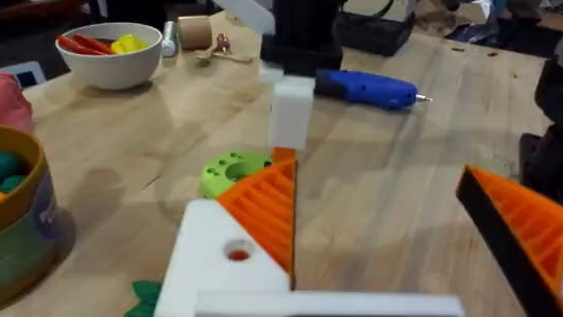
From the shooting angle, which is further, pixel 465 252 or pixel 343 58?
pixel 343 58

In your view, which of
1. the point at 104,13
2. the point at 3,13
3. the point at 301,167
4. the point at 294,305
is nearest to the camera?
the point at 294,305

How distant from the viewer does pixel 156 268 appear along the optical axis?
337 mm

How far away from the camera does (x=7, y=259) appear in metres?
0.282

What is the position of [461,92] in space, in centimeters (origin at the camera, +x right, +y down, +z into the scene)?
(31.1, -11.4, 65.2)

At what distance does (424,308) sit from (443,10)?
3.844 ft

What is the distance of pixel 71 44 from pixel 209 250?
0.579 meters

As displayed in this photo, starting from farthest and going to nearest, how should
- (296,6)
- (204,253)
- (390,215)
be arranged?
(390,215), (296,6), (204,253)

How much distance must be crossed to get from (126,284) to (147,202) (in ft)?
0.327

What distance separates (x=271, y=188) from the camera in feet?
0.592

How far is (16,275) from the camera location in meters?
0.295

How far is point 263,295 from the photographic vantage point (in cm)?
10.1

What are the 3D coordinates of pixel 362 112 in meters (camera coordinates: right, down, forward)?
(0.124, -0.071, 0.582)

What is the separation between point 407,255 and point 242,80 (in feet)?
1.362

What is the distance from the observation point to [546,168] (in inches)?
16.71

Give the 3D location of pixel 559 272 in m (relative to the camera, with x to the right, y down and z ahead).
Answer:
(0.100, 0.041, 0.136)

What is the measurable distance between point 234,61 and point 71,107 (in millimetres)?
293

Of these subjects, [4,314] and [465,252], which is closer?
[4,314]

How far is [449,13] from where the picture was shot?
1077mm

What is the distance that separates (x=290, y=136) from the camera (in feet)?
1.145

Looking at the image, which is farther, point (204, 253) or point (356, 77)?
point (356, 77)

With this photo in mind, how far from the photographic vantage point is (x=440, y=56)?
78.6 cm

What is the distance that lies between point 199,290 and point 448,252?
1.043 ft
